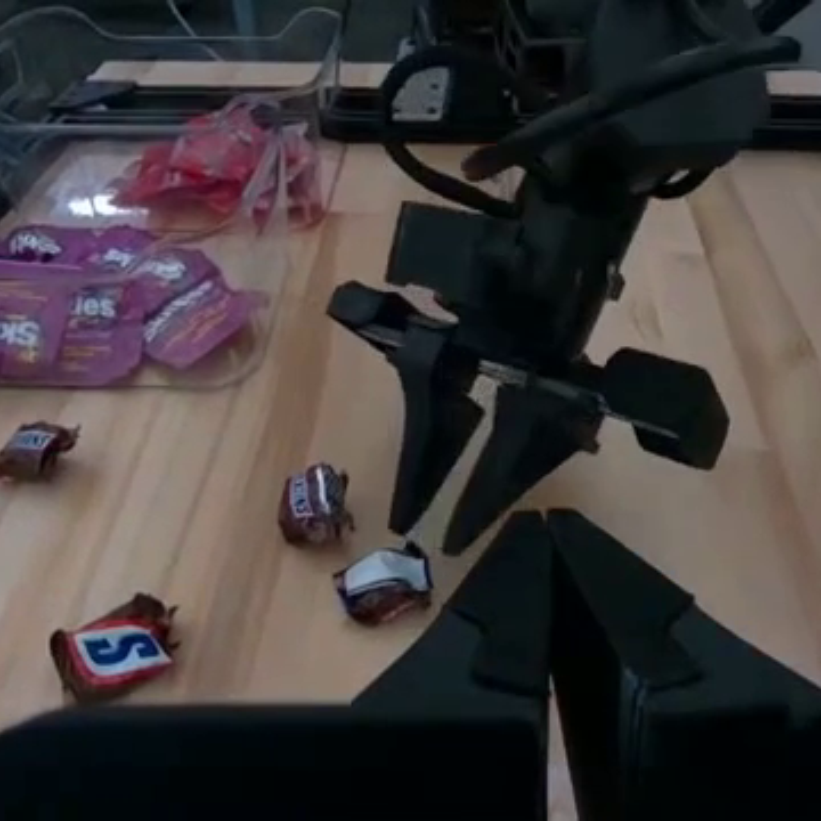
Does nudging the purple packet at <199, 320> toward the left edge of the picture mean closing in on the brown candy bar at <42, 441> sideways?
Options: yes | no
yes
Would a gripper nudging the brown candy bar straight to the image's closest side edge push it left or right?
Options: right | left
left
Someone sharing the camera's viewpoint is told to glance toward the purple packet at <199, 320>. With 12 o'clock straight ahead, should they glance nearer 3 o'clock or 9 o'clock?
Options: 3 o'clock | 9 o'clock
9 o'clock
